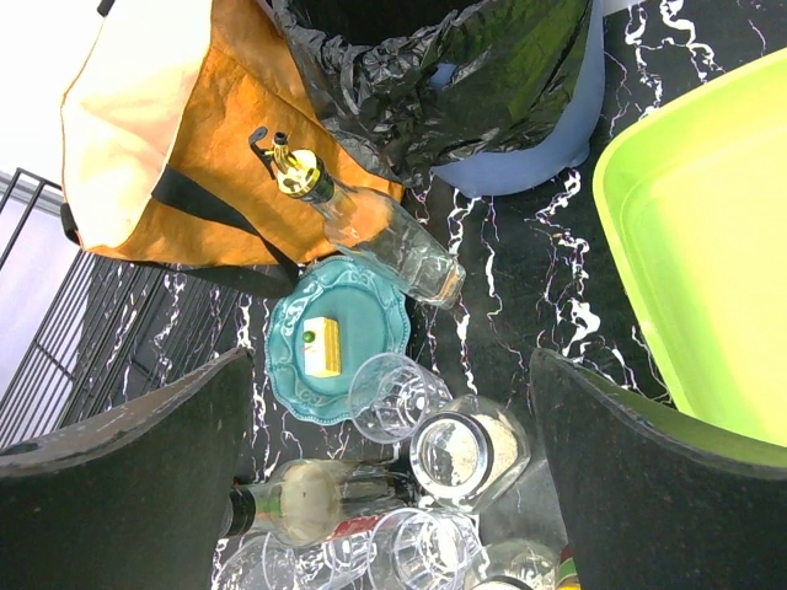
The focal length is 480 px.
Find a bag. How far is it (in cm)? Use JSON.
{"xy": [375, 64], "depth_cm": 30.1}
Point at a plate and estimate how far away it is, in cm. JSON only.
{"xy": [340, 289], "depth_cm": 60.7}
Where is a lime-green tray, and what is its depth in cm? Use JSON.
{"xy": [690, 184], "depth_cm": 45.4}
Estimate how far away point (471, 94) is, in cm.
33.6
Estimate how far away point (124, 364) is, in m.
0.779
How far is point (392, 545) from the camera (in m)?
0.450
